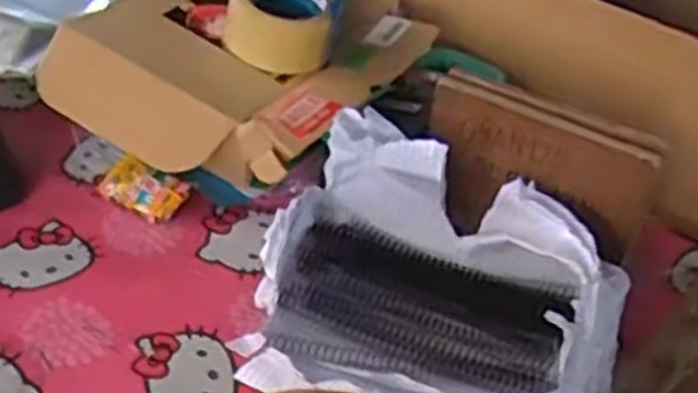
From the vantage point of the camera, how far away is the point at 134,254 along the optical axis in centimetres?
72.7

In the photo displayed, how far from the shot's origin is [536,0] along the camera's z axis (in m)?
0.92

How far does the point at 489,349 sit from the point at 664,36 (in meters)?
0.36

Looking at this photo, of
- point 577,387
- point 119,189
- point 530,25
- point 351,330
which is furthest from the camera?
point 530,25

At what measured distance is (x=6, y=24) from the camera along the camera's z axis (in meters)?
0.86

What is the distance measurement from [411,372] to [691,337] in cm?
23.6

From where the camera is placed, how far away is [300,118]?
777 mm

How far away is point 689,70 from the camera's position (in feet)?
2.78

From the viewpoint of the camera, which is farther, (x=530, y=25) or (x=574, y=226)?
(x=530, y=25)

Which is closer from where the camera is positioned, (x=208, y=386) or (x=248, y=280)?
(x=208, y=386)

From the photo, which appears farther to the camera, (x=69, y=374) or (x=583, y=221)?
(x=583, y=221)

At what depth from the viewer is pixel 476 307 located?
2.327ft

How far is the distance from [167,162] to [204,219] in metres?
0.06

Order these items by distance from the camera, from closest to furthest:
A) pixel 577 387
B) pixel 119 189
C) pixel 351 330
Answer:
pixel 577 387
pixel 351 330
pixel 119 189

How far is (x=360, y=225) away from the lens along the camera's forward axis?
0.74m

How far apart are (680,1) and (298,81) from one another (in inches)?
25.30

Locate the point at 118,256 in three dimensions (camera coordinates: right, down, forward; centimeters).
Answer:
(-18.8, 4.9, 72.1)

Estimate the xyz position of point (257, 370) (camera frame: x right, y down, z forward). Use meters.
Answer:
(-0.064, 0.123, 0.623)

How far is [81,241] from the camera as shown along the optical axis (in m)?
0.73

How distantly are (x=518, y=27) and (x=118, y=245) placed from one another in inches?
18.73

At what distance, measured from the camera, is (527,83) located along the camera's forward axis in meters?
0.99

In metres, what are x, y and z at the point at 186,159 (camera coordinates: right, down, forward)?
(-0.139, -0.032, 0.766)

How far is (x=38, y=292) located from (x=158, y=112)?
0.19m
